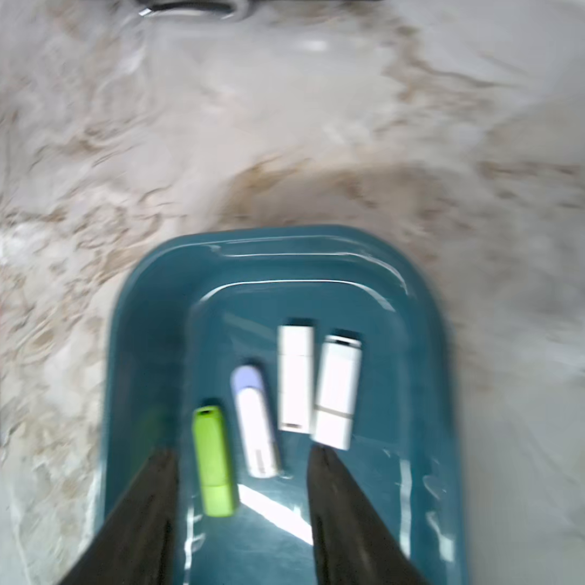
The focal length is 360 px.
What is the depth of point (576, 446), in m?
0.167
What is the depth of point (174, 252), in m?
0.189
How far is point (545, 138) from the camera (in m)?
0.187
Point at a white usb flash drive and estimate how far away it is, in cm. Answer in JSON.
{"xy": [340, 354], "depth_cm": 20.2}
